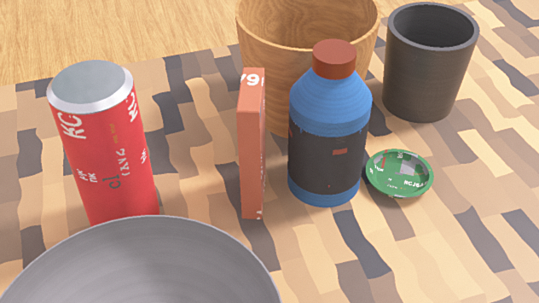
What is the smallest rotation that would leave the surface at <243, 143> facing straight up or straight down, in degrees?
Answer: 90
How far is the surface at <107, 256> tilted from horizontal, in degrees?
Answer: 60
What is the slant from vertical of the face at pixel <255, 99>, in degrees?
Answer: 88
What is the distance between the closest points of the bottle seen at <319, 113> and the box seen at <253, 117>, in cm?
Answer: 1.8
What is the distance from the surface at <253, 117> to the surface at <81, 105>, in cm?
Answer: 10.7
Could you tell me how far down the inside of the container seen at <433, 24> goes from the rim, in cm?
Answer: 7.7
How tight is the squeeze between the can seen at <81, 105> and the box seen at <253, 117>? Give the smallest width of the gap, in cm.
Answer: 6.4
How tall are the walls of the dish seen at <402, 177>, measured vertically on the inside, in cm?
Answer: 0.8
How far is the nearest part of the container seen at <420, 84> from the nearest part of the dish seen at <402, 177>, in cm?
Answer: 4.9
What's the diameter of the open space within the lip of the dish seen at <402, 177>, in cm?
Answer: 4.8
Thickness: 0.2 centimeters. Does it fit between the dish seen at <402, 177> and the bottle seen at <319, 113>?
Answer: Yes.
